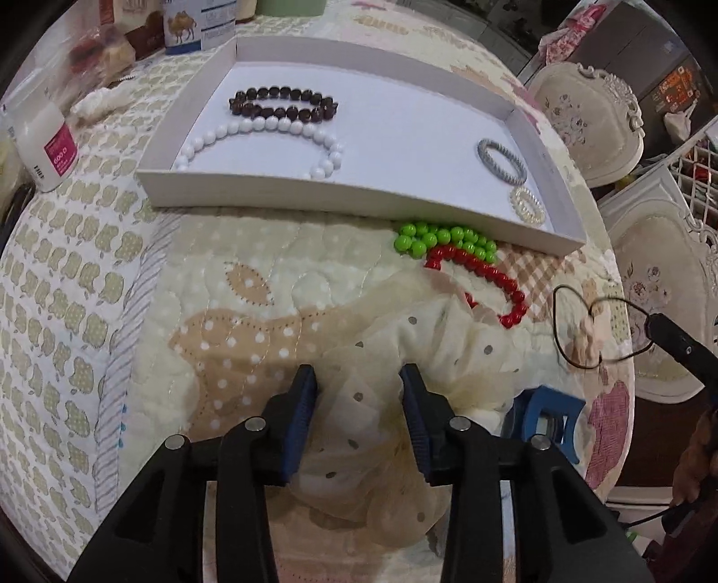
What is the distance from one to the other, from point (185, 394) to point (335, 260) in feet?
0.341

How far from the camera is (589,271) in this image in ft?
0.744

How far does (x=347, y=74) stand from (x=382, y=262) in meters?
0.213

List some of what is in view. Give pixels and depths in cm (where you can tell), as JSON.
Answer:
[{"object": "blue clip", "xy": [552, 413], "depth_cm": 13.2}, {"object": "pale gold coil tie", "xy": [514, 201]}, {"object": "white bracelet", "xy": [269, 125]}, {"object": "dark bracelet", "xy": [283, 105]}, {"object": "cream dotted scrunchie", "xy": [449, 350], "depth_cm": 11.8}, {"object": "grey coil tie", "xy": [494, 144]}]

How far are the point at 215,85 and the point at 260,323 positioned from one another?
0.712 ft

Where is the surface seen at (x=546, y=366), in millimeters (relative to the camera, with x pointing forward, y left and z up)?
(168, -141, -49)

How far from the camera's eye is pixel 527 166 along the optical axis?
24.3 cm

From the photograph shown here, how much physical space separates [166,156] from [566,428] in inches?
12.44

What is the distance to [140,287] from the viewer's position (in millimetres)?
113

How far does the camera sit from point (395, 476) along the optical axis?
0.100 meters

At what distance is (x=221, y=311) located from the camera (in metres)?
0.123

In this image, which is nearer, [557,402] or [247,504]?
[247,504]

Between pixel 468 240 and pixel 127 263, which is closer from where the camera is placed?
pixel 127 263

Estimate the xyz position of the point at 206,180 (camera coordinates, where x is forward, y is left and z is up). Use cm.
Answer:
(11.1, 7.5, 5.9)

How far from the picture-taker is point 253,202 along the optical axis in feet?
0.444

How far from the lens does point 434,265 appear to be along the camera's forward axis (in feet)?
0.508

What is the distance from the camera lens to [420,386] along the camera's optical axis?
0.325 feet

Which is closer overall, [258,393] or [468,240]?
[258,393]
